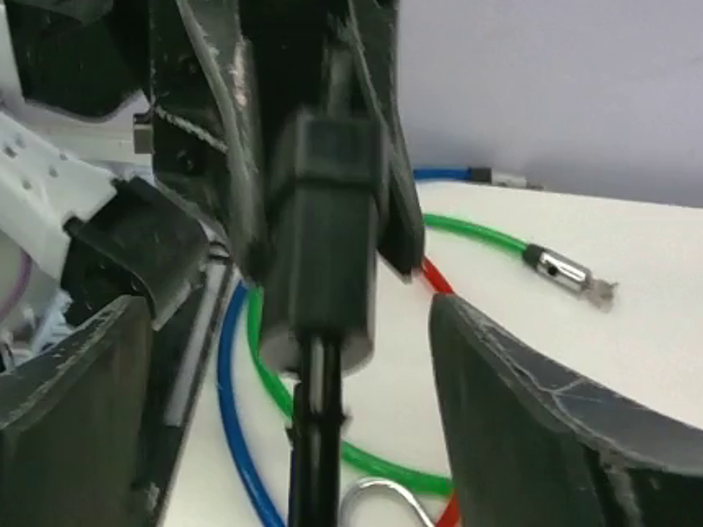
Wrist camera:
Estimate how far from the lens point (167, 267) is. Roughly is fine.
Roughly 43 centimetres
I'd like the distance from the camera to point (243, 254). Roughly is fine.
Roughly 16 centimetres
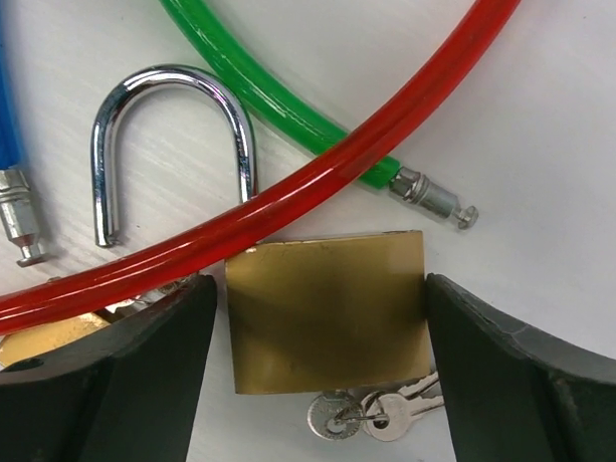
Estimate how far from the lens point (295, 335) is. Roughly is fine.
Roughly 14 centimetres
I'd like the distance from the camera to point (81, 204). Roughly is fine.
Roughly 15 centimetres
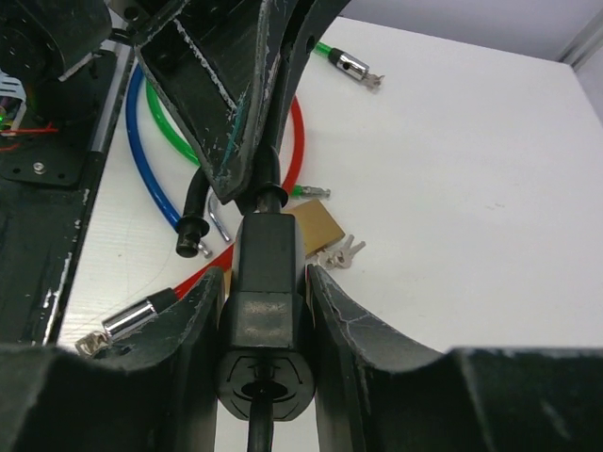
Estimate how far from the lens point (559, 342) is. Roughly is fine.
Roughly 44 centimetres
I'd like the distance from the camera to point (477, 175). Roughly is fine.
Roughly 53 centimetres
